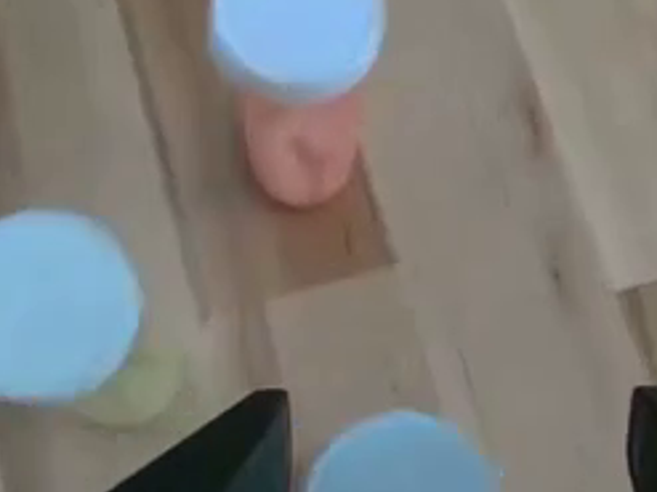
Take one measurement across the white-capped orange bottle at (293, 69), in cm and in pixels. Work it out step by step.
Physical span ≈ 2.2 cm
Edge pixels: (214, 52), (360, 84)
Span in the image = √((360 - 214)² + (84 - 52)²) = 149 px
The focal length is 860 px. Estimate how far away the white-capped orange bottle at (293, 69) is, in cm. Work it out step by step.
Depth = focal length × physical span / span in the image = 860 × 2.2 / 149 = 12.7 cm
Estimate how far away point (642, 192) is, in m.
0.192
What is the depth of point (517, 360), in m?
0.179
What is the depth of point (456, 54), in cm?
19.7
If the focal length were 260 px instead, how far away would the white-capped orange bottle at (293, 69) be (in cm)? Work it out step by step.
Depth = focal length × physical span / span in the image = 260 × 2.2 / 149 = 3.8 cm
